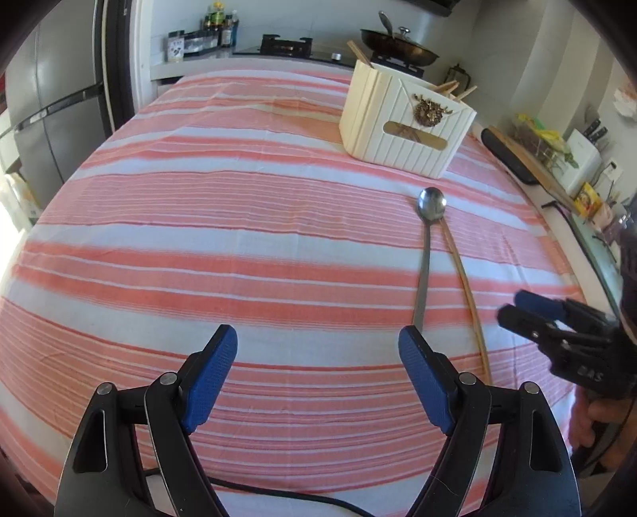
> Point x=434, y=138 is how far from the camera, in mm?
About 268 millimeters
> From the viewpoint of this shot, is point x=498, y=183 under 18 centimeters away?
No
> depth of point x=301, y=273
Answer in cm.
About 18.3 centimeters
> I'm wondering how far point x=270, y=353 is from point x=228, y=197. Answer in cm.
About 14.8 centimeters
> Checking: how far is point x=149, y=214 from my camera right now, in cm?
About 18.7 centimeters
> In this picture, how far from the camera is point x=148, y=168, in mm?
About 225 millimeters
